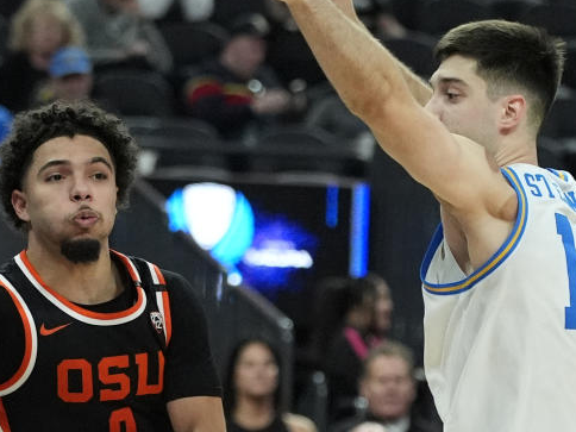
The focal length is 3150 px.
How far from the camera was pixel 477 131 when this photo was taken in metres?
7.41

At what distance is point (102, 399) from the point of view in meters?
8.02

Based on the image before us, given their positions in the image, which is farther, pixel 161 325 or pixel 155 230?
pixel 155 230

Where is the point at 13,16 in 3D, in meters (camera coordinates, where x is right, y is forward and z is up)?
(-2.23, 25.58, 1.62)

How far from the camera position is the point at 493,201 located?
707 cm

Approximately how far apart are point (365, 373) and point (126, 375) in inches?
369

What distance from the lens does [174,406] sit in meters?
8.21

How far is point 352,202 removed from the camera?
21269 mm

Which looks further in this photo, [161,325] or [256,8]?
[256,8]

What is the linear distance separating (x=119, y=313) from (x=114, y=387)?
0.82ft

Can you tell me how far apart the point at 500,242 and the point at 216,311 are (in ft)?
35.1

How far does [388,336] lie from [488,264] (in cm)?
1286

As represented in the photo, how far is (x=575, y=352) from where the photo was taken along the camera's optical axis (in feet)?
23.2

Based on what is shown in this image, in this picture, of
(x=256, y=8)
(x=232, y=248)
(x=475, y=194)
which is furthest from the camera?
(x=256, y=8)

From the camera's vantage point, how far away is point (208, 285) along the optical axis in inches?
694

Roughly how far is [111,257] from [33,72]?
550 inches

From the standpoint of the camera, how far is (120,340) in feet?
26.6

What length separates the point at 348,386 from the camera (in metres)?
19.3

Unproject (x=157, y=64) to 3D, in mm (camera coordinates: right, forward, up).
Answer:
(-1008, 24419, 1170)

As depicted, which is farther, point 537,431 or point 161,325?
point 161,325

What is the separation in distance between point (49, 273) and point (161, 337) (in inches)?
13.3

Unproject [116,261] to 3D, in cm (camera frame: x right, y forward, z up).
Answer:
(-46, 845, -12)

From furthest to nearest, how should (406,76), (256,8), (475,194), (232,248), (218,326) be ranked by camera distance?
(256,8) > (232,248) > (218,326) > (406,76) > (475,194)
